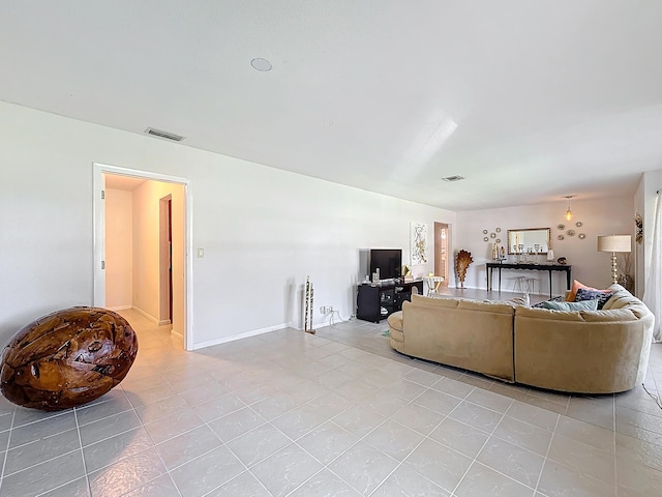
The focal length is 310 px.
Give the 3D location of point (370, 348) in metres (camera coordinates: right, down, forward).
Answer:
(0.49, 1.22, 3.80)

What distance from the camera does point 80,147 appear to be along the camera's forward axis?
114 inches

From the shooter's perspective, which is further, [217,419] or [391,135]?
[391,135]

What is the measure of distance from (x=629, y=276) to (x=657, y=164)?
2.96 m

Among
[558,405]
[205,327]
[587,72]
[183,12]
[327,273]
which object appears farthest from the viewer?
[327,273]

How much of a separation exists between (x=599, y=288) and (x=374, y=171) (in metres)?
6.39

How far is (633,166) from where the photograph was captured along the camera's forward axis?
4188 millimetres

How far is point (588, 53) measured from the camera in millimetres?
1821

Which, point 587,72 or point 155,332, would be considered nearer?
point 587,72

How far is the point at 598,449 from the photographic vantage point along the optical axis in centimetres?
187

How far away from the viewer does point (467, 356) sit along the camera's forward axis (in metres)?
3.03

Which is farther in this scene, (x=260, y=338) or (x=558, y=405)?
(x=260, y=338)

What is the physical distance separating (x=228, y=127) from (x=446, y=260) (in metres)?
7.78

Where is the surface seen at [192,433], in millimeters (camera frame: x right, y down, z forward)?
(-900, 1203, 2025)

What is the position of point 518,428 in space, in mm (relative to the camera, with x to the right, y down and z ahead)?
(1264, 1208, 2092)

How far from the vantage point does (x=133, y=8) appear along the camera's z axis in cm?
152

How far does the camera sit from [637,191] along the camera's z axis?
17.9 ft

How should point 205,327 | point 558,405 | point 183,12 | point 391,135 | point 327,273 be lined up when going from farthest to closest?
point 327,273
point 205,327
point 391,135
point 558,405
point 183,12

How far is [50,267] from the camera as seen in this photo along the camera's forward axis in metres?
2.73

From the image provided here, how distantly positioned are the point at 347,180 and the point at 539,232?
18.9 ft

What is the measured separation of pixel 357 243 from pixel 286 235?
1.61 metres

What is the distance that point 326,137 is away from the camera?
321 centimetres

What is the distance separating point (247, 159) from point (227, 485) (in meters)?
3.46
